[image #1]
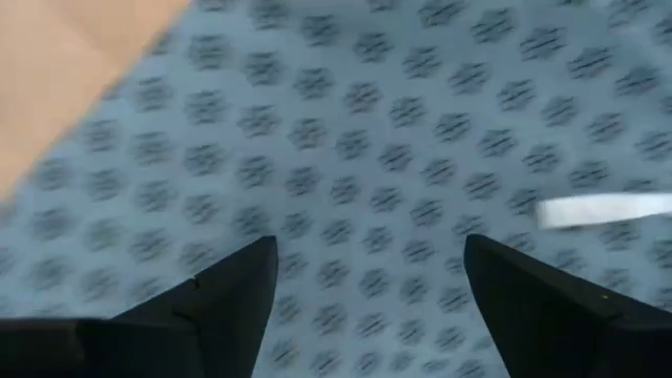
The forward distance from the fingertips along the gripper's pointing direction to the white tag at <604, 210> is 2.4 cm.
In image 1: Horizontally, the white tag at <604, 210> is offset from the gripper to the right.
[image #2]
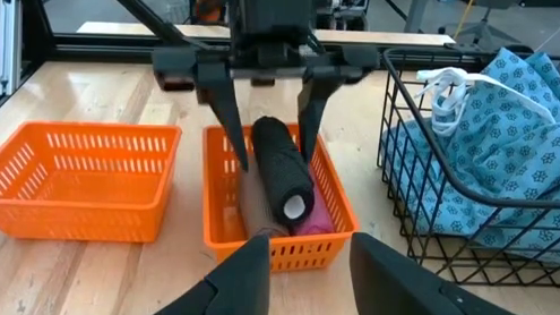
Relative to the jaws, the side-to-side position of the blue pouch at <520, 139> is 20.9 cm to the right.
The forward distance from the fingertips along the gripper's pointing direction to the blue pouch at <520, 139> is 21.9 cm.
